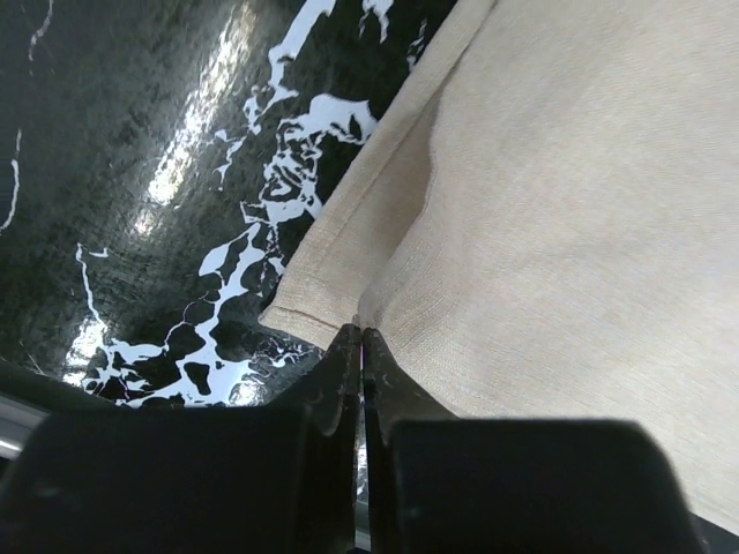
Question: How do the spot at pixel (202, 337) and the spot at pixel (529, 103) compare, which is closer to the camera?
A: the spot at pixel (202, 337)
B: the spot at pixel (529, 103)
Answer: B

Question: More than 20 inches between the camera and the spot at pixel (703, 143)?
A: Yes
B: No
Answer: B

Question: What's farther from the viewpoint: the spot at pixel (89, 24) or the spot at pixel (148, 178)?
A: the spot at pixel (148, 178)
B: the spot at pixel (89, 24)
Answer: A

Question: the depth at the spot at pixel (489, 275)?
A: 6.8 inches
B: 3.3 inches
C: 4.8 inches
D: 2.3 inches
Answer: A

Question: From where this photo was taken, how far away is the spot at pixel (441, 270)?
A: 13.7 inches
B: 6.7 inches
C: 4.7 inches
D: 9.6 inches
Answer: B

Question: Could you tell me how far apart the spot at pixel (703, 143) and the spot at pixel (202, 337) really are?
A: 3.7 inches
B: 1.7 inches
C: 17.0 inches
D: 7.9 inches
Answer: D

